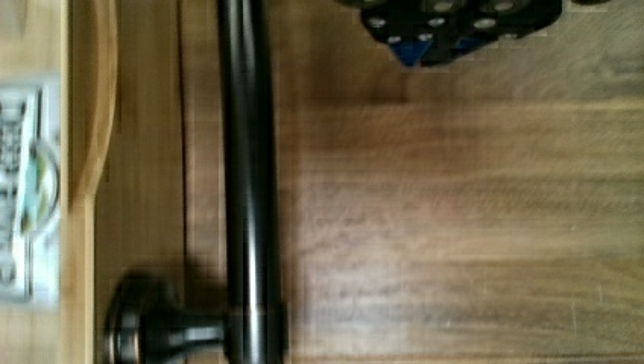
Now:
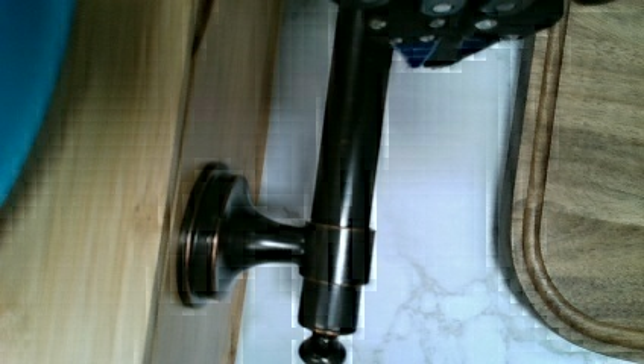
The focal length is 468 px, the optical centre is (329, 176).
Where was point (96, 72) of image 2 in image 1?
out of view
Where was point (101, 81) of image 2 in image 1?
out of view
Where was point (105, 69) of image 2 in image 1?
out of view
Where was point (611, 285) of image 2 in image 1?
hidden
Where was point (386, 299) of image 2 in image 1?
out of view
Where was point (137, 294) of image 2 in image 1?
out of view
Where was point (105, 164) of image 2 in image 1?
out of view
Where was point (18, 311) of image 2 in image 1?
out of view
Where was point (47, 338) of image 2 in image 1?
out of view
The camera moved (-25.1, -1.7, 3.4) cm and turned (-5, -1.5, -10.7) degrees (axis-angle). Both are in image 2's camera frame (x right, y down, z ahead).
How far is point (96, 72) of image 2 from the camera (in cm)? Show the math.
Same point in image 1: out of view, so can't triangulate
Estimated depth ≈ 12.4 cm
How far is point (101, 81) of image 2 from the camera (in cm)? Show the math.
Same point in image 1: out of view, so can't triangulate
Estimated depth ≈ 12.4 cm
